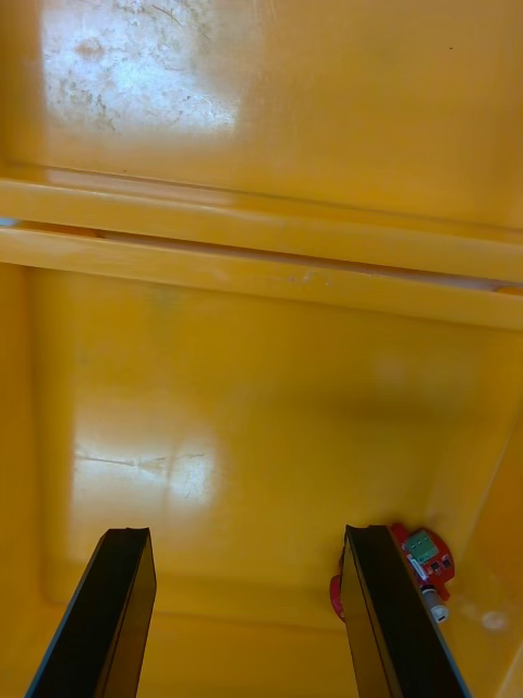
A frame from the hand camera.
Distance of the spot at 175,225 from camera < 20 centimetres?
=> yes
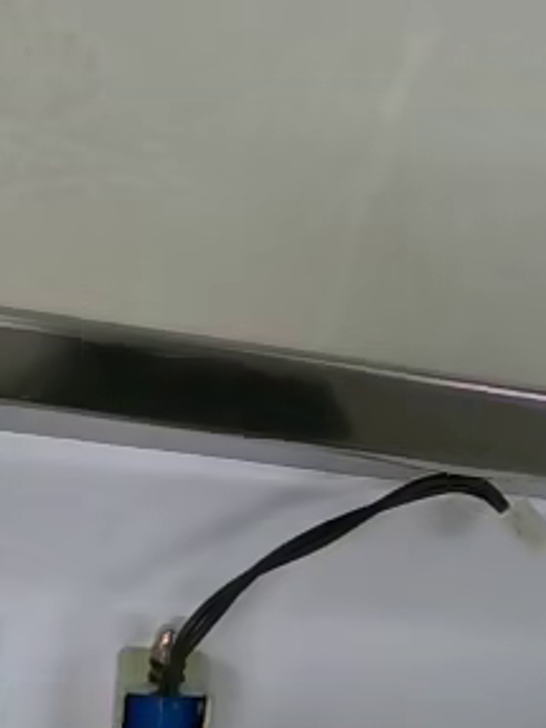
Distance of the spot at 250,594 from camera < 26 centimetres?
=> yes
